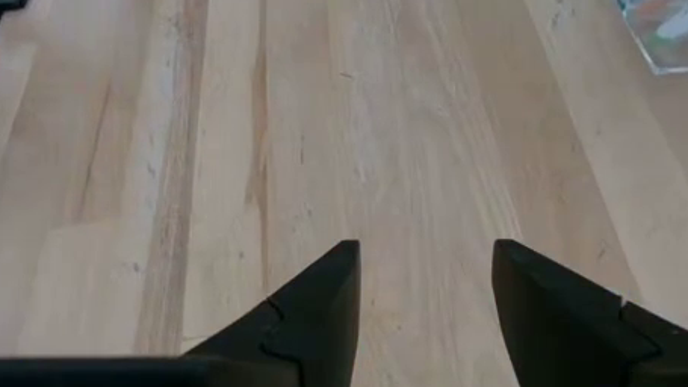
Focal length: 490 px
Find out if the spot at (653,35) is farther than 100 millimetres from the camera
Yes.
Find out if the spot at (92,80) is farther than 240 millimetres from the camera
Yes.
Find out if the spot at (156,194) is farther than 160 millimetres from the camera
Yes.
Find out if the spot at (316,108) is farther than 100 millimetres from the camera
Yes.
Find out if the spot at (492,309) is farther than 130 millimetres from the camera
Yes.
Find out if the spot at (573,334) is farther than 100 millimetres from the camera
No.
